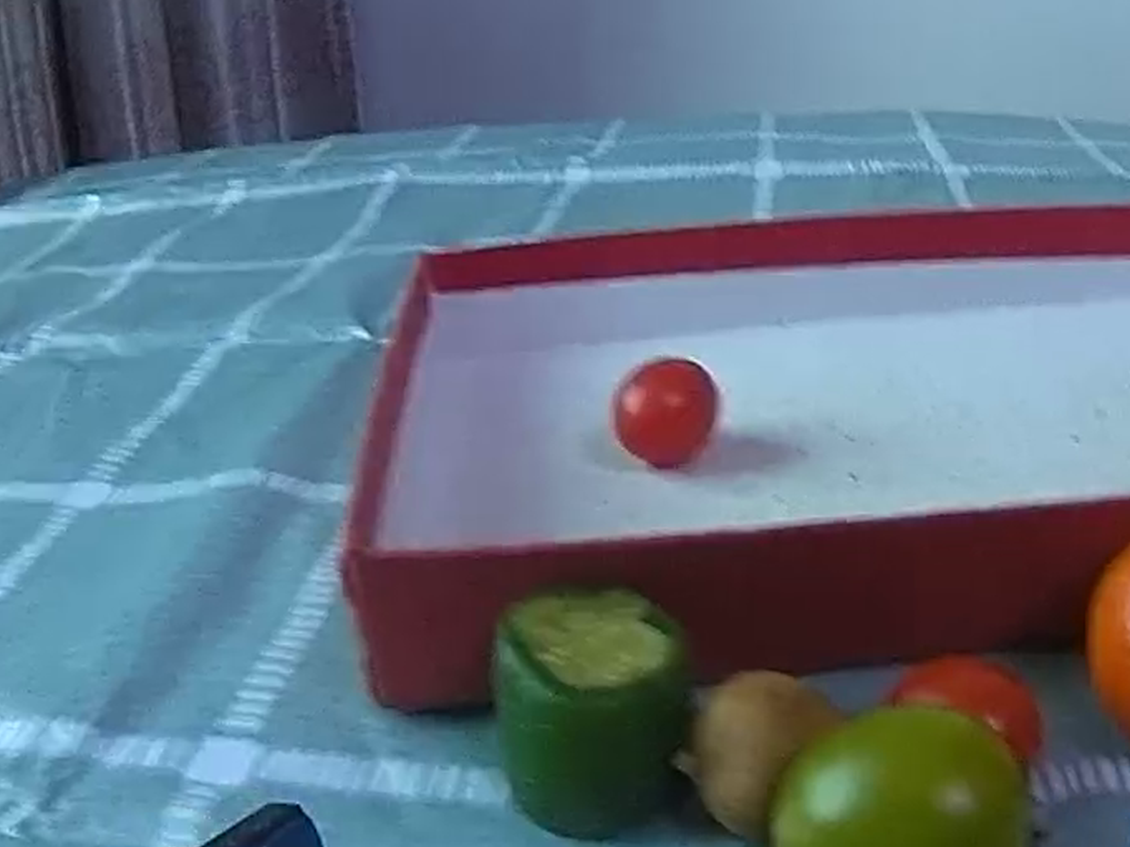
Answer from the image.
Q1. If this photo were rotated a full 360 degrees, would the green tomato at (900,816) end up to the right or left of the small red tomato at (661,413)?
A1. right

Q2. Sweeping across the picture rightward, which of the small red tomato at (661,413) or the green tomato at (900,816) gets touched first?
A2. the small red tomato

